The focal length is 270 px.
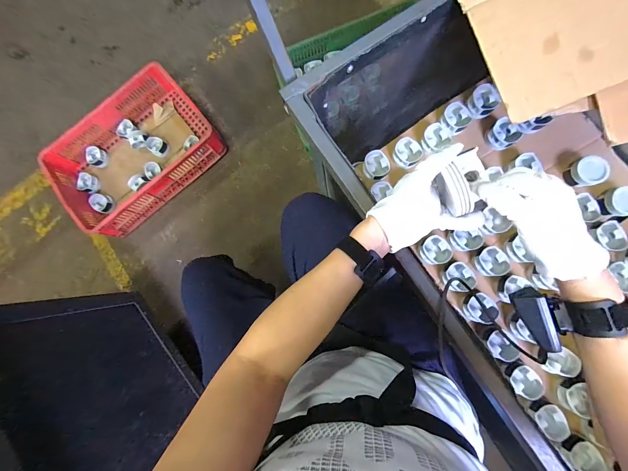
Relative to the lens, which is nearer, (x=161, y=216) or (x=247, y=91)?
(x=161, y=216)

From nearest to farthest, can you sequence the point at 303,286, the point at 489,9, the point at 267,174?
the point at 303,286 → the point at 489,9 → the point at 267,174

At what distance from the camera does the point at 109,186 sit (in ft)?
3.79

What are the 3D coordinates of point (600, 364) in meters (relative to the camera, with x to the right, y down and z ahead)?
(0.292, 0.132, 0.274)

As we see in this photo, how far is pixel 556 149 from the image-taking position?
744 mm

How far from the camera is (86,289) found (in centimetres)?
114.3

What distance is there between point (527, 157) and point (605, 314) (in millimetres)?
617

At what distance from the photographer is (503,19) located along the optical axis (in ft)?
1.31

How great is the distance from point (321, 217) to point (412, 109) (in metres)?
0.51

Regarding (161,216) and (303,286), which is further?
(161,216)

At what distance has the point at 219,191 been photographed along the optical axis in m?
1.11

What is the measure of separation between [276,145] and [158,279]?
718 mm

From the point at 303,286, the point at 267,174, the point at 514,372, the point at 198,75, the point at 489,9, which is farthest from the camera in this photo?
the point at 198,75

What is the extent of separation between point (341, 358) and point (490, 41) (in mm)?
524

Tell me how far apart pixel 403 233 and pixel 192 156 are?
97.7cm

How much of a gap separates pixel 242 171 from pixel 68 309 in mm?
715

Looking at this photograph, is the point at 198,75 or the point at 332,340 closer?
the point at 332,340

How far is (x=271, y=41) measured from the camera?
400 millimetres

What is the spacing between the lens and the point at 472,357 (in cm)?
34.6

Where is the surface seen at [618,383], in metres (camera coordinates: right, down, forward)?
(0.296, 0.144, 0.261)

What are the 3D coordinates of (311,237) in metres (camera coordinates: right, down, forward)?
(-0.004, 0.003, 0.473)

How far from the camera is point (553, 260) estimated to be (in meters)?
0.29

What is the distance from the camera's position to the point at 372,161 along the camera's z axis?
0.77 metres
